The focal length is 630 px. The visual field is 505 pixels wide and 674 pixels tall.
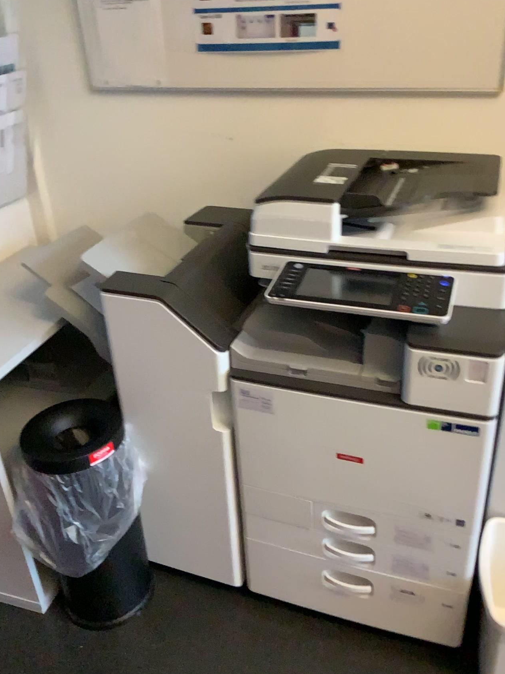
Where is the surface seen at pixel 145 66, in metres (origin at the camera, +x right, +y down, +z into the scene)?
(-0.32, -0.80, 1.86)

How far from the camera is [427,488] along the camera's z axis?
4.64ft

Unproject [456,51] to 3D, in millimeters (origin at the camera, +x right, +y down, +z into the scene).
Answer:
(518, -723, 1570)

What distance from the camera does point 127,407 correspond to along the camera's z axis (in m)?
1.67

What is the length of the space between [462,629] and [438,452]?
68 centimetres

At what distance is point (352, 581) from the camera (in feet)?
5.41

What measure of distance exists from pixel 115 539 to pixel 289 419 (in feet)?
1.92

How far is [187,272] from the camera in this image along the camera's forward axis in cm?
156

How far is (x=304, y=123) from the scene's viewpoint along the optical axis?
1803mm

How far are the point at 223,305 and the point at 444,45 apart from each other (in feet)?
2.84

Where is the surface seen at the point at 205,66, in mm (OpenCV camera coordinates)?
(-135, -776, 1794)

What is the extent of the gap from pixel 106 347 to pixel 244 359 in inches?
16.9

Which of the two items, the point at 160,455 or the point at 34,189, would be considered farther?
the point at 34,189

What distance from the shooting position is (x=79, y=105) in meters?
2.01

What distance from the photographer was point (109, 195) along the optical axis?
2.14m

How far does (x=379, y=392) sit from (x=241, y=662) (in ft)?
2.76

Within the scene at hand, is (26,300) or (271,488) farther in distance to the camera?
(26,300)

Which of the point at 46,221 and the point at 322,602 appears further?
the point at 46,221

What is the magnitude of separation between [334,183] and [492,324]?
50cm

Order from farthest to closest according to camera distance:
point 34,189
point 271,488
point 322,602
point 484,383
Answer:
point 34,189, point 322,602, point 271,488, point 484,383

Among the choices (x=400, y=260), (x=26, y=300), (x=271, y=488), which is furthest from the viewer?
(x=26, y=300)

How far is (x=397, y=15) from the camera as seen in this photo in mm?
1571

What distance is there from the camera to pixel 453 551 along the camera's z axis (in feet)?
4.86
